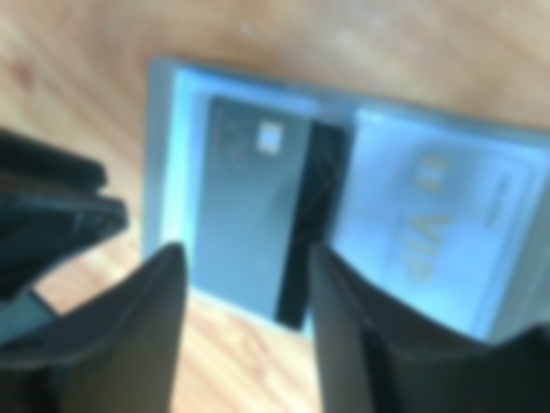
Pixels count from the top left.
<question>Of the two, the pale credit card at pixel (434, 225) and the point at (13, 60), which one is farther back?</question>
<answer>The point at (13, 60) is more distant.</answer>
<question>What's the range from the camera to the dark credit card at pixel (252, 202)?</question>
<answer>That's 18.4 cm.</answer>
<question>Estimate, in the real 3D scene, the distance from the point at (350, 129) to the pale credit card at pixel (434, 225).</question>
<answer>It's about 4.3 cm.</answer>
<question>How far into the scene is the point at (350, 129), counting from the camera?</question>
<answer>16.3 cm from the camera.</answer>
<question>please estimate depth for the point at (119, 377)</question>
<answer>The depth is 7.4 cm.</answer>
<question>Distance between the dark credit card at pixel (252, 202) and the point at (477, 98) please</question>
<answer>Close to 8.6 cm.</answer>
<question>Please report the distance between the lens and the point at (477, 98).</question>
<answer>Its depth is about 15.3 cm.</answer>
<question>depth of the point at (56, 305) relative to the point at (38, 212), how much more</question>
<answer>The point at (56, 305) is 13.2 cm farther back.</answer>
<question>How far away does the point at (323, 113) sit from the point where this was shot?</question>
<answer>Estimated at 16.5 cm.</answer>
